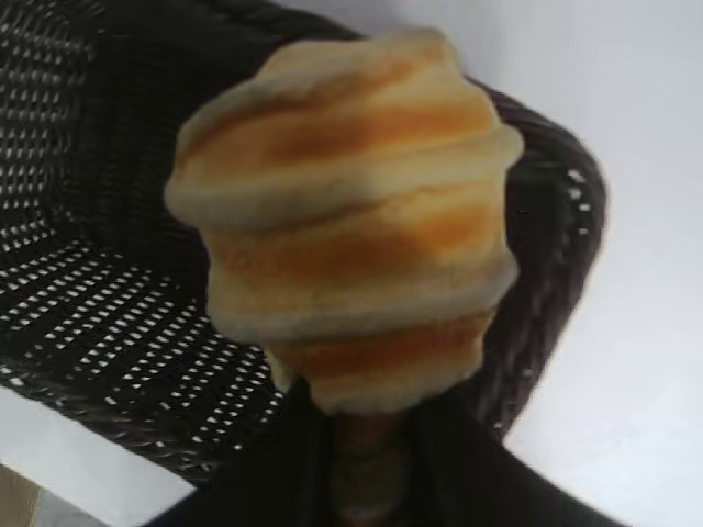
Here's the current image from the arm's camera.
The real-world distance between pixel 68,103 and pixel 158,148 is approximately 5.2 centimetres.
Of pixel 529,452 and pixel 497,457, the camera is farther from pixel 529,452.
Seen from the camera, pixel 153,178 lies at a depth of 28.6 centimetres.
Relative to the camera, pixel 158,148 sits at a depth of 28.3 centimetres.
